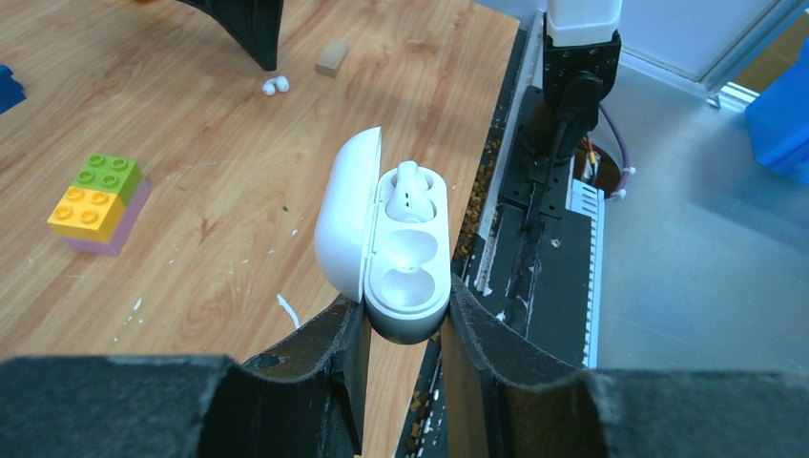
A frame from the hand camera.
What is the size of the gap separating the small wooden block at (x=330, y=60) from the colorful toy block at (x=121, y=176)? 8.6 inches.
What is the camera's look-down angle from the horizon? 56 deg.
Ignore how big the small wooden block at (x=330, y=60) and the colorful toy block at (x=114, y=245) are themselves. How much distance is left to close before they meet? 8.6 inches.
